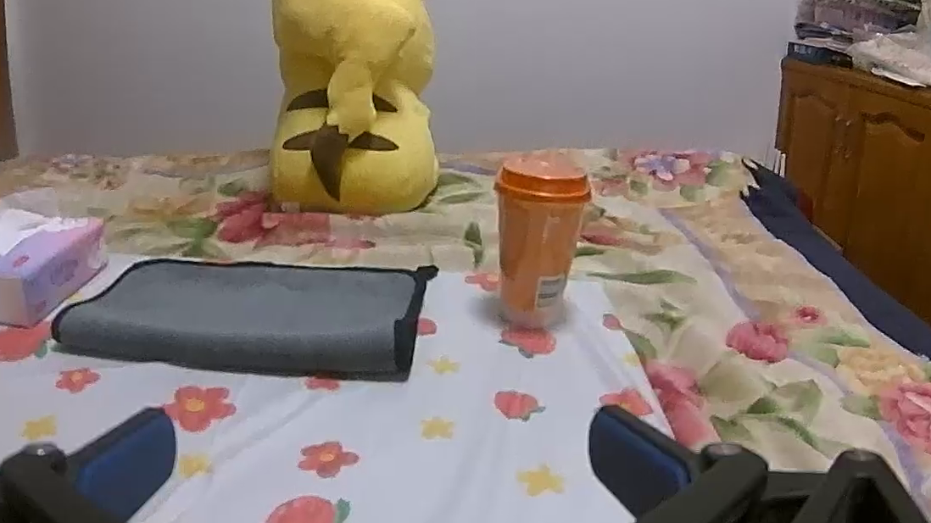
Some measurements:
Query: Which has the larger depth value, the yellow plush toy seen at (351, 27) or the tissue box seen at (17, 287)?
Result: the yellow plush toy
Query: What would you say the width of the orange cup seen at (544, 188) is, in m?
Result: 0.066 metres
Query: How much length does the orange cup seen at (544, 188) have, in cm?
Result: 14.9 centimetres
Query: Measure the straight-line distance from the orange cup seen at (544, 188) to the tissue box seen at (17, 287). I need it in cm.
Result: 46.6 centimetres
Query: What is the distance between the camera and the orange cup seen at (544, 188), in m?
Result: 0.488 metres
